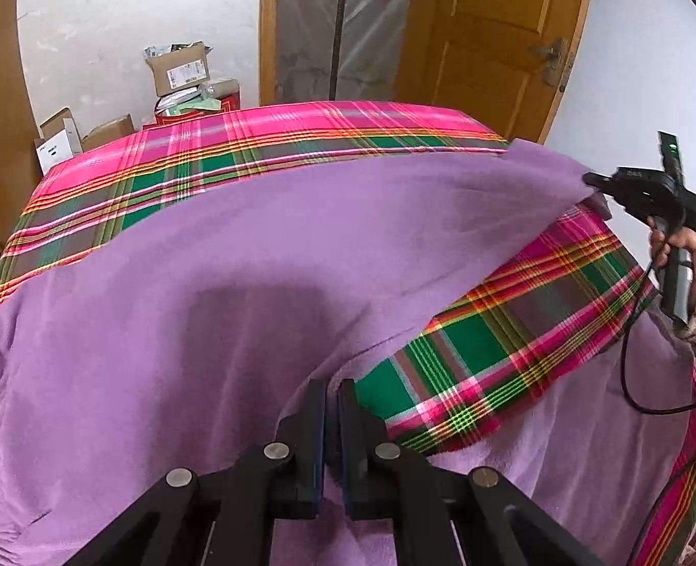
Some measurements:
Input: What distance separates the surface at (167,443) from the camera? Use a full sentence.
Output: The range from the camera to the surface at (167,443) is 11.5 centimeters.
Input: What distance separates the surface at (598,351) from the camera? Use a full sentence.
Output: The range from the camera to the surface at (598,351) is 19.5 centimeters.
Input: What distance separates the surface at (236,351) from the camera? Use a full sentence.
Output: The range from the camera to the surface at (236,351) is 14.9 centimeters.
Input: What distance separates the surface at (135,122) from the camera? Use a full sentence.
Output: The range from the camera to the surface at (135,122) is 89.6 centimeters.
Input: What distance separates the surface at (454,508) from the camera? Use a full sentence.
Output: The range from the camera to the surface at (454,508) is 6.0 centimeters.
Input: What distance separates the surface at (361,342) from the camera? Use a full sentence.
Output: The range from the camera to the surface at (361,342) is 15.9 centimeters.
